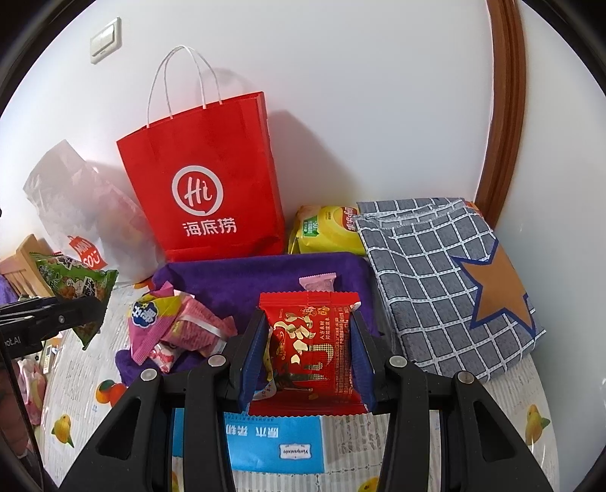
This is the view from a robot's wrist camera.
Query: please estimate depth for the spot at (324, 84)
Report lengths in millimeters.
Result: 308 mm
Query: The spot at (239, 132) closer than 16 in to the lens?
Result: yes
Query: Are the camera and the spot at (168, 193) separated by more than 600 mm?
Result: no
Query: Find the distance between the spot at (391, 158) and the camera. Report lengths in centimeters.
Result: 39.9 cm
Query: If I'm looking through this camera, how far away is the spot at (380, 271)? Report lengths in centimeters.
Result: 29.7 cm
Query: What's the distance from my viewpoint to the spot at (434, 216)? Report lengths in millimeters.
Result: 377 mm
